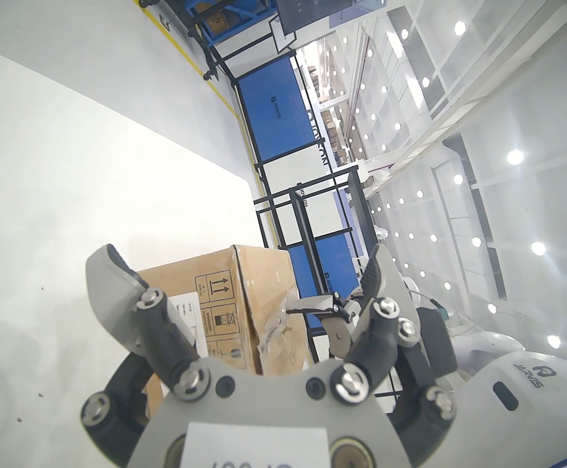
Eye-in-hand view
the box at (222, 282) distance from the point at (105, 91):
146.1 cm
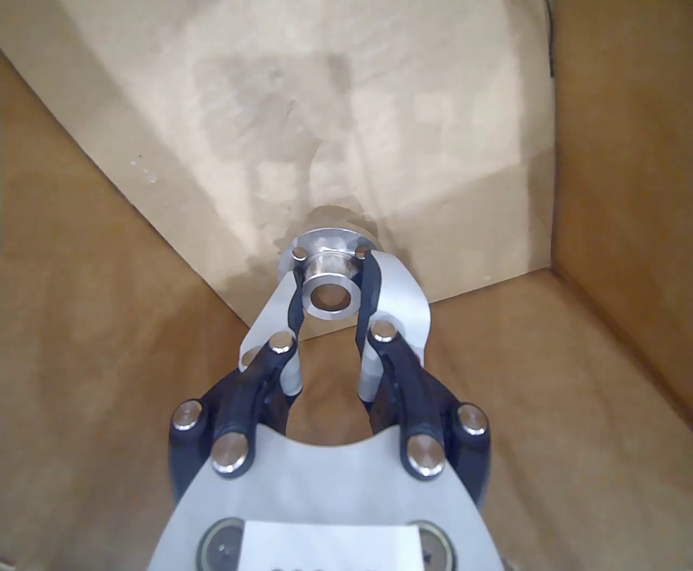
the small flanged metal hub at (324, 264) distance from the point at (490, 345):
11.1 cm
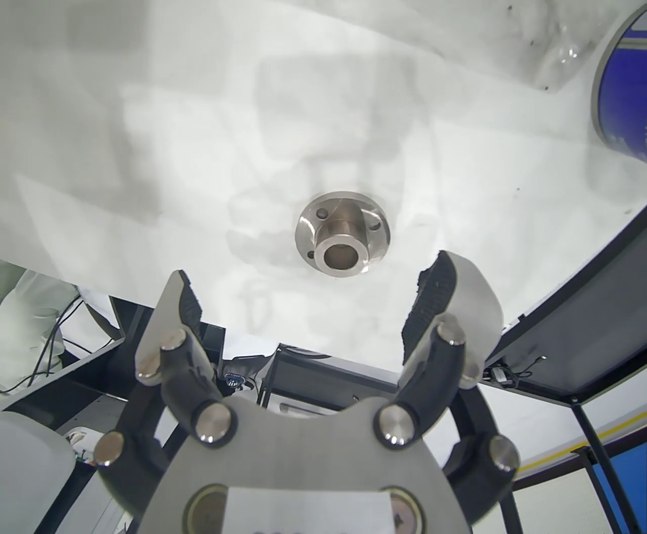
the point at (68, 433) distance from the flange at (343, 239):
67.7 cm
